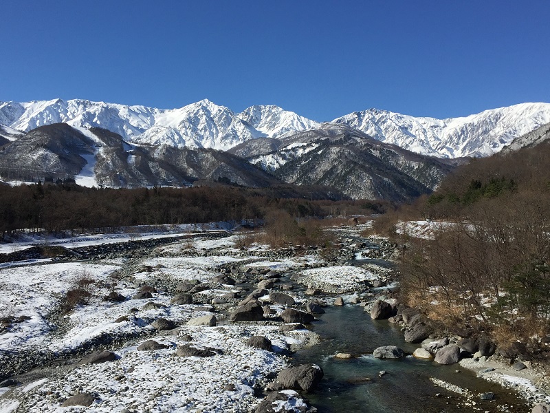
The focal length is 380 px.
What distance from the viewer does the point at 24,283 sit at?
29.6 m

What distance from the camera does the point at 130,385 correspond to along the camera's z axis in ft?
40.7

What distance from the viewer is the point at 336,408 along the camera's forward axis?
1183 centimetres

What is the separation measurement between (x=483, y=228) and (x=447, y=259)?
266cm

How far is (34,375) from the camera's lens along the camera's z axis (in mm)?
14070

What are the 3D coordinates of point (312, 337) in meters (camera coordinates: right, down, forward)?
(1.81, 6.32, 18.39)

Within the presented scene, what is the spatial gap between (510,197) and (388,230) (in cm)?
3701

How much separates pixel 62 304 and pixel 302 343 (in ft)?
51.8

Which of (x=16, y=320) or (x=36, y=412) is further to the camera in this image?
(x=16, y=320)

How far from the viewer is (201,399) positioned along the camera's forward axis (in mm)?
11586

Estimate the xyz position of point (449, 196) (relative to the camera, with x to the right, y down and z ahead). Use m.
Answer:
(33.87, -1.93, 73.75)

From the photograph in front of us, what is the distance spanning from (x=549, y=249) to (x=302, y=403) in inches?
448

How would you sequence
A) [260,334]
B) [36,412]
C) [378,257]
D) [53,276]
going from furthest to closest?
[378,257], [53,276], [260,334], [36,412]

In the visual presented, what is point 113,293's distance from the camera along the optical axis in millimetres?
25859

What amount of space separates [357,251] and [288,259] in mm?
10689

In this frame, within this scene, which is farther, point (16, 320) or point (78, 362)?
point (16, 320)

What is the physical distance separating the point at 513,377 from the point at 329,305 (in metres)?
12.8

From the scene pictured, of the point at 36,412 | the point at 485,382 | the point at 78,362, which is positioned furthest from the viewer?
the point at 78,362

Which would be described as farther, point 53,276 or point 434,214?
point 434,214

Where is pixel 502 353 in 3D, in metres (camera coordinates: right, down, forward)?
(8.43, 5.44, 14.13)

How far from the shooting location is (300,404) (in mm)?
11641

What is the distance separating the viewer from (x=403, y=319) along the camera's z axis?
66.5 feet

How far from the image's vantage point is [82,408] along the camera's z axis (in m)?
10.9
